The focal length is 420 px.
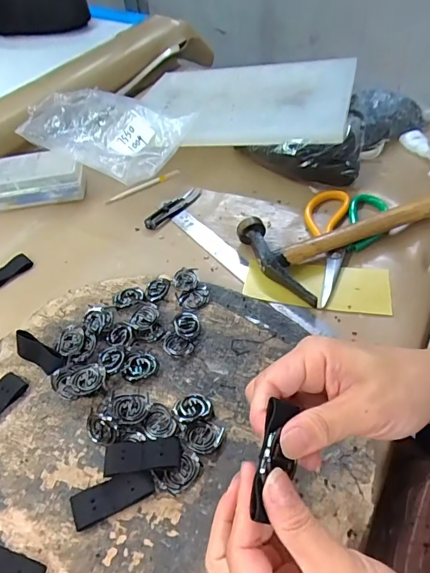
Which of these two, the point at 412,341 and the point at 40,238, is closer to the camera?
the point at 412,341

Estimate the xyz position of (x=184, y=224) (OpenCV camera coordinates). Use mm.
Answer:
(-42, -84, 567)

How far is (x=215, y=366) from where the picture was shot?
394mm

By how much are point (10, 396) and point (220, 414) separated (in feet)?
0.63

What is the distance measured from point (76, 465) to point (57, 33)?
3.555ft

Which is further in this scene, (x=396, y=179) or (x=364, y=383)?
(x=396, y=179)

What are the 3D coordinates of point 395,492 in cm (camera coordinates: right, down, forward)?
(16.3, 18.6, 37.6)

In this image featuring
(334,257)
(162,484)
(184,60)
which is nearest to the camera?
(162,484)

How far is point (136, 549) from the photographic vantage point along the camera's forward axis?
0.30 metres

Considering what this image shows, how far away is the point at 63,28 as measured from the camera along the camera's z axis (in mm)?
1029

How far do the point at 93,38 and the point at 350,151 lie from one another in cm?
87.0

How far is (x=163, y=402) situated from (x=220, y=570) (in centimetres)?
16.8

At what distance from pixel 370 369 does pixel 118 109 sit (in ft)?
1.87

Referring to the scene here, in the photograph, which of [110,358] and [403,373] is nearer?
[403,373]

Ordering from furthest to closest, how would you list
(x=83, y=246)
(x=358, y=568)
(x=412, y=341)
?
(x=83, y=246)
(x=412, y=341)
(x=358, y=568)

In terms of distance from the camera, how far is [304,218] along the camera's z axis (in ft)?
1.77

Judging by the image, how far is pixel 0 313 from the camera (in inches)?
19.06

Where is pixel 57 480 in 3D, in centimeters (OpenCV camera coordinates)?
(-12.6, 15.5, 33.5)

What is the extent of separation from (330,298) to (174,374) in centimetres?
18.5

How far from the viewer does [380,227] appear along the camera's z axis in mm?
492

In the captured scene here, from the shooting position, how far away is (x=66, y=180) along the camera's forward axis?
0.59 metres

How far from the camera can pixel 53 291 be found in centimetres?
50.3

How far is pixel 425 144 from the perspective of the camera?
62.9cm
